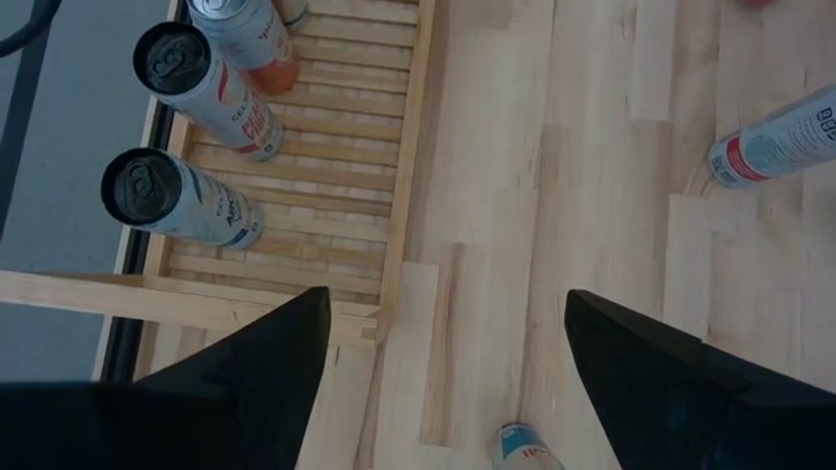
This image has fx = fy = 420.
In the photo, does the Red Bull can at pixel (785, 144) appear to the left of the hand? No.
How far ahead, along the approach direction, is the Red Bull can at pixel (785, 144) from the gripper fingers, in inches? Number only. 10.4
